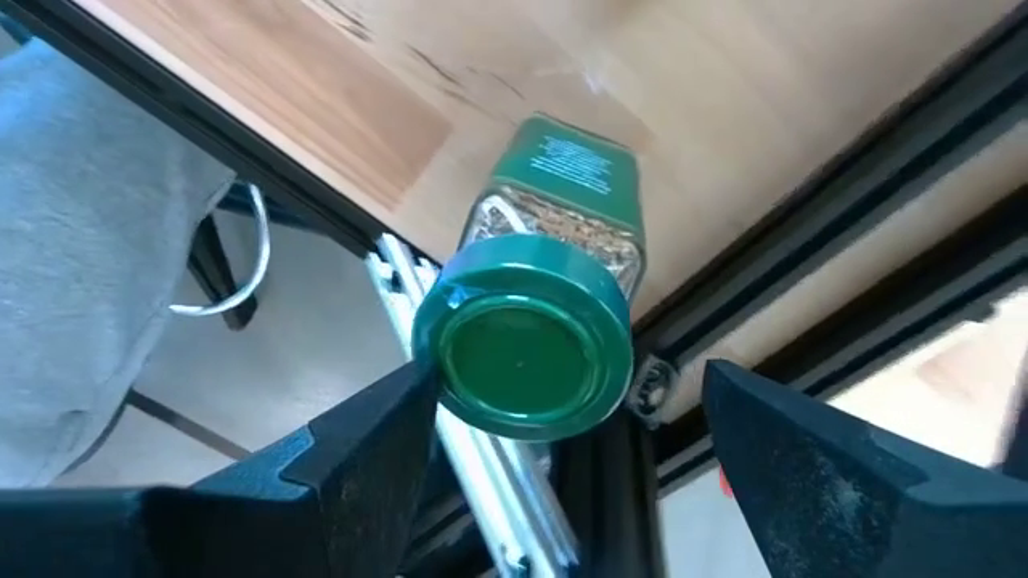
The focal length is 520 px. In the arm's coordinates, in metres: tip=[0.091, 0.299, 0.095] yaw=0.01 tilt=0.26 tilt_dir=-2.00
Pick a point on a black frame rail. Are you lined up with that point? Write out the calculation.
Black frame rail: pixel (771, 275)
Spot straight below the gripper: (573, 380)
Offset right in the image ~ 0.071 m
Offset up in the image ~ -0.025 m (as if seen from straight overhead; perspective puts the point's pixel above the landing spot)
Image right, in the arm's axes = (cos(yaw), sin(yaw)) = (cos(0.01), sin(0.01)) = (1.000, 0.010)
Image up, in the arm's axes = (-sin(yaw), cos(yaw)) = (-0.010, 1.000)
Move = offset right * image right + offset up * image up = 0.071 * (1.000, 0.010) + (-0.025) * (-0.010, 1.000) = (0.071, -0.024) m
Goal = tip + move = (0.091, 0.299) + (0.071, -0.024) = (0.162, 0.275) m
Distance to move = sqrt(0.071**2 + (-0.024)**2) = 0.075 m
Lined up (within 0.02 m)? 0.075 >= 0.02, so no
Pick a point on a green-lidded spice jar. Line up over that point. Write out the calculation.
Green-lidded spice jar: pixel (522, 354)
Spot straight below the gripper: (573, 380)
Offset right in the image ~ -0.010 m
Offset up in the image ~ 0.008 m
Image right, in the arm's axes = (cos(yaw), sin(yaw)) = (cos(0.01), sin(0.01)) = (1.000, 0.010)
Image up, in the arm's axes = (-sin(yaw), cos(yaw)) = (-0.010, 1.000)
Move = offset right * image right + offset up * image up = -0.010 * (1.000, 0.010) + 0.008 * (-0.010, 1.000) = (-0.010, 0.008) m
Goal = tip + move = (0.091, 0.299) + (-0.010, 0.008) = (0.081, 0.307) m
Distance to move = sqrt((-0.010)**2 + 0.008**2) = 0.013 m
Lined up to begin with (within 0.02 m)? 0.013 < 0.02, so yes
